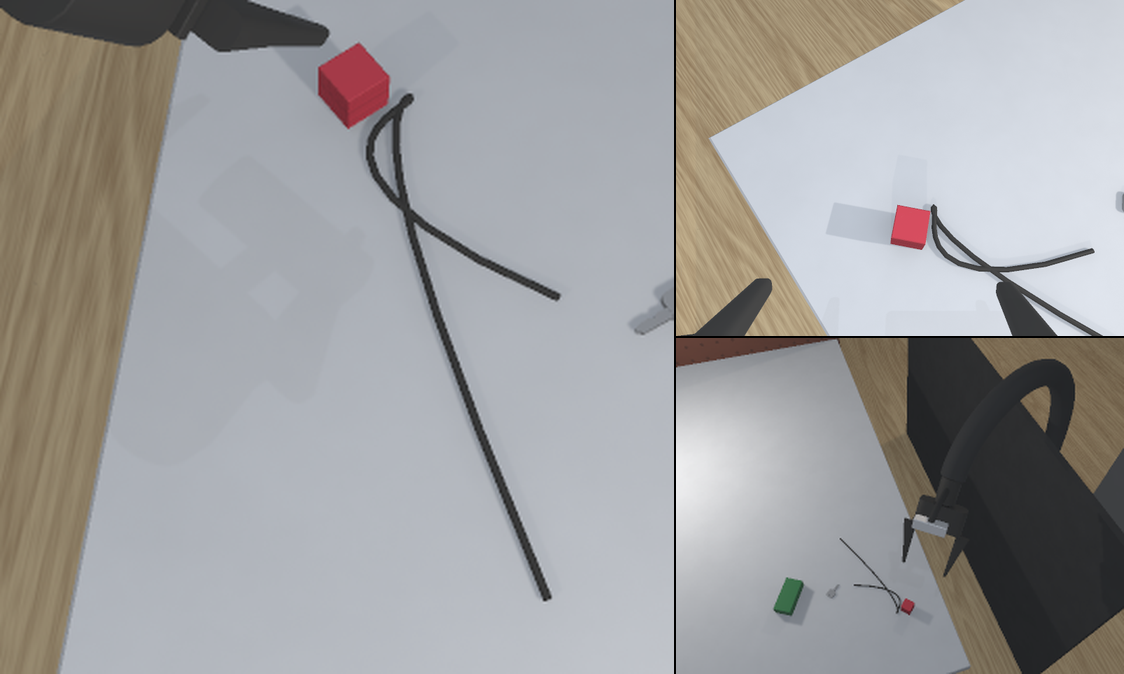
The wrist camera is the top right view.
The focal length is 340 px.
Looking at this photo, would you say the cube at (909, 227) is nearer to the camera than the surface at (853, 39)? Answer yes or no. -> yes
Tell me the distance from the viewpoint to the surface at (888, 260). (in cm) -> 27.8 cm
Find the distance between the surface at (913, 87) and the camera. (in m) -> 0.344 m
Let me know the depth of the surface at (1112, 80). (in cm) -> 35.9 cm
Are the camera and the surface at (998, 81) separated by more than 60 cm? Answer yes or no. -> no
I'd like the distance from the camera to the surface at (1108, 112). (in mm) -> 343 mm
